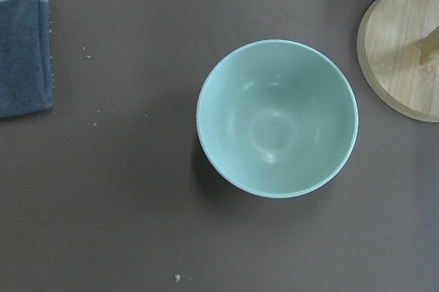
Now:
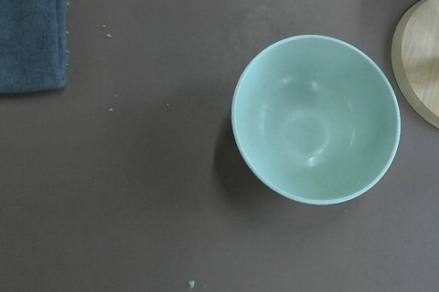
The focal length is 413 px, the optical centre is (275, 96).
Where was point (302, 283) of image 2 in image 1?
[280, 271]
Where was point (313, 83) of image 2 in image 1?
[278, 84]
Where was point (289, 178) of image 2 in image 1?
[258, 174]
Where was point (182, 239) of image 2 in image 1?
[167, 238]
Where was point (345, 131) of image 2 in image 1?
[312, 127]
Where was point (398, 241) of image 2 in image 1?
[371, 226]
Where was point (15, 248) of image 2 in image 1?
[19, 255]
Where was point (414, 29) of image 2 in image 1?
[377, 23]
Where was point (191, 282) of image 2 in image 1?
[177, 276]
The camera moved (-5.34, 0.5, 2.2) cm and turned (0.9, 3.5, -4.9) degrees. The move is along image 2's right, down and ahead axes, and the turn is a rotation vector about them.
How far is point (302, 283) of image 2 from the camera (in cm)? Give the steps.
Match in image 1: (280, 271)
Lens distortion: small
Without the rotation = (280, 271) rotated by (-0.9, -3.5, 4.9) degrees = (239, 278)
Shift in x = 239 − 302 = -63 px
Pixels from centre = 239 − 275 = -36 px
Depth = (focal length × move right − pixels from centre × move ahead) ÷ shift = (413 × (-5.34) − (-36) × 2.2) ÷ (-63) = (-2205.42 − (-79.2)) ÷ (-63) = -2126.22 ÷ (-63) = 33.7 cm
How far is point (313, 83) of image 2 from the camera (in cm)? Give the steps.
Match in image 1: (278, 84)
Lens distortion: small
Without the rotation = (278, 84) rotated by (-0.9, -3.5, 4.9) degrees = (254, 90)
Shift in x = 254 − 313 = -59 px
Pixels from centre = 254 − 275 = -21 px
Depth = (focal length × move right − pixels from centre × move ahead) ÷ shift = (413 × (-5.34) − (-21) × 2.2) ÷ (-59) = (-2205.42 − (-46.2)) ÷ (-59) = -2159.22 ÷ (-59) = 36.6 cm
